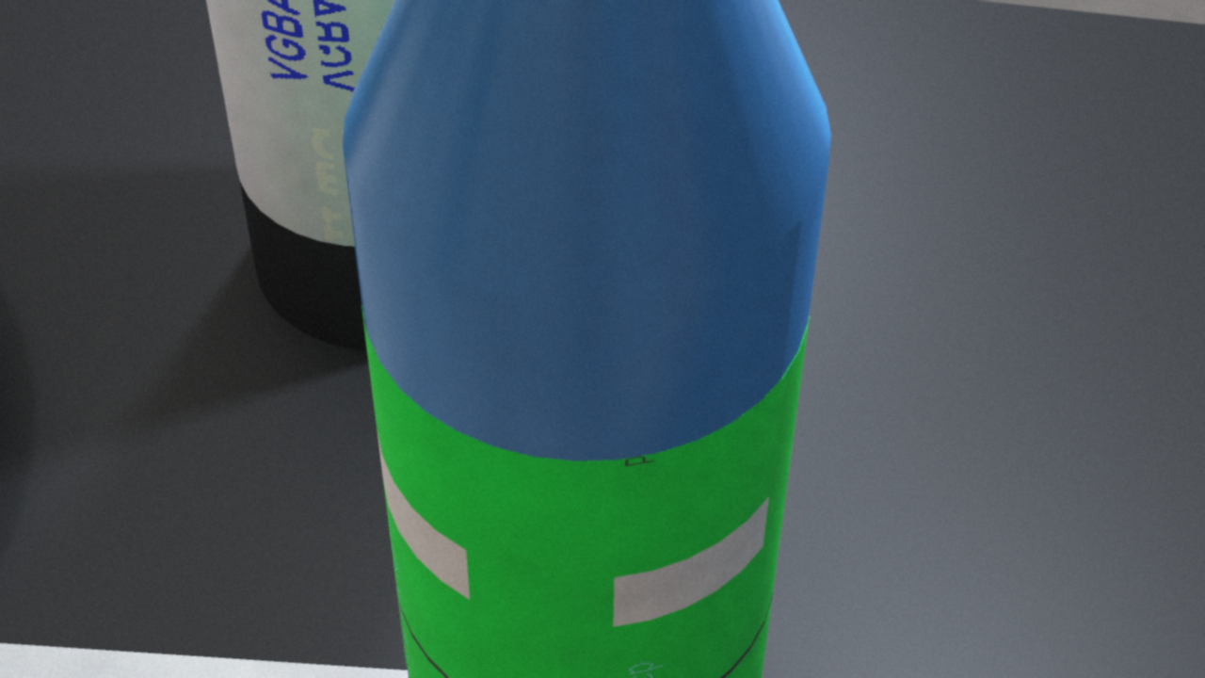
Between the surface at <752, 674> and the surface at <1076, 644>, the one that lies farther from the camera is the surface at <1076, 644>.
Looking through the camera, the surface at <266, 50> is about 44 centimetres away.
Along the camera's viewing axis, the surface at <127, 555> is 47 centimetres out.
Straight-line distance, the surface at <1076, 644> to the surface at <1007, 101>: 20 centimetres.
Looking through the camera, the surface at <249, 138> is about 48 centimetres away.
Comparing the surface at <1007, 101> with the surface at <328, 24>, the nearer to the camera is the surface at <328, 24>.
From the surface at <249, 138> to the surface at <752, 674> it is 19 centimetres.
